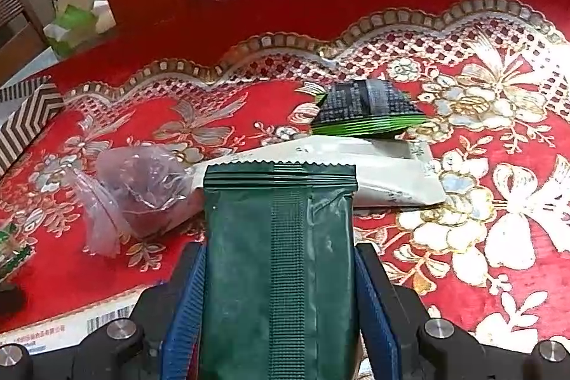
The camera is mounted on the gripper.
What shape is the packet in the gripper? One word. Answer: Rectangular
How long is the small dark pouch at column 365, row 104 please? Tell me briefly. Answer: It measures roughly 0.057 m.
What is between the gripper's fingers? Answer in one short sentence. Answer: A dark green packet is between the gripper's fingers.
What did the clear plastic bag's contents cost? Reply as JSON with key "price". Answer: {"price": "can't tell from the photo"}
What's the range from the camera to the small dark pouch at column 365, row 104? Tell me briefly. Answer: The camera is 0.214 m from the small dark pouch at column 365, row 104.
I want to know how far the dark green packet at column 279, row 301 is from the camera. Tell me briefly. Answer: 0.101 m from the camera.
